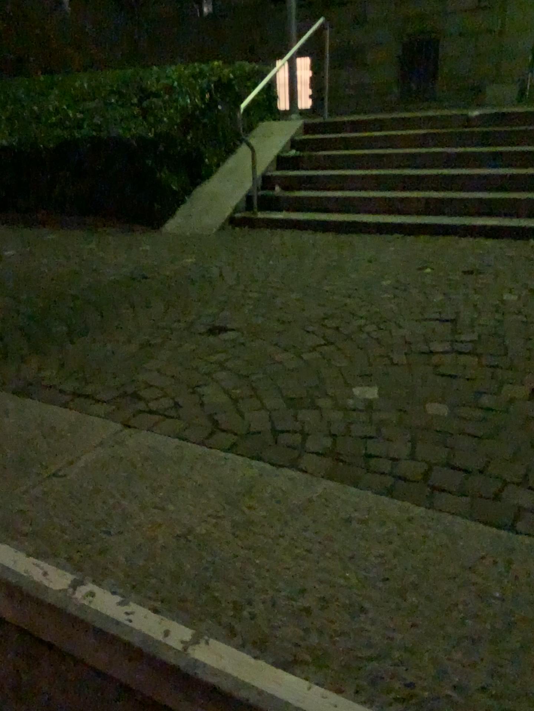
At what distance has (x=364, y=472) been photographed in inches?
64.7

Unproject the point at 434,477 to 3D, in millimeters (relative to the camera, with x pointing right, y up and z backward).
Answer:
(456, -353, -1596)

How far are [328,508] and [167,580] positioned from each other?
1.44 ft

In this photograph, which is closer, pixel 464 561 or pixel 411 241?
pixel 464 561

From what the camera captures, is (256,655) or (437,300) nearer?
(256,655)

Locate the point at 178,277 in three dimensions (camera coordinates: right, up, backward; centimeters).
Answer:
(-56, 44, -372)

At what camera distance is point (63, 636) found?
125 cm

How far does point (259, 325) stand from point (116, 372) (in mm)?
753

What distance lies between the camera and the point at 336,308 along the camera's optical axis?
2.99 metres

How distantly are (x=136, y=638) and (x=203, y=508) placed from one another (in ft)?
1.33

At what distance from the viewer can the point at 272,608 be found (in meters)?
1.19

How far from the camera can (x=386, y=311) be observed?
9.55 ft

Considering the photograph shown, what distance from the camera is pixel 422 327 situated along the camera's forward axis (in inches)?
105

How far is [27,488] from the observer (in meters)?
1.63

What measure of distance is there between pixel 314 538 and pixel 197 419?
2.33 feet

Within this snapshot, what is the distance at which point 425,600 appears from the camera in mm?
1192

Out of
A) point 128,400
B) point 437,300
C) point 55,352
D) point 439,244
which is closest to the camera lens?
point 128,400

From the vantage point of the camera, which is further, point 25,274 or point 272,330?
point 25,274

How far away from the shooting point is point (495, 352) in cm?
237

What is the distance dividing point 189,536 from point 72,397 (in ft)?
3.19

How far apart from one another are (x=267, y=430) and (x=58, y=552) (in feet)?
2.41

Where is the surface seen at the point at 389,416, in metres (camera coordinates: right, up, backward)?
(0.41, -0.23, -1.95)

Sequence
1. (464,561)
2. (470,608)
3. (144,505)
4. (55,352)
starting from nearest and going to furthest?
(470,608)
(464,561)
(144,505)
(55,352)
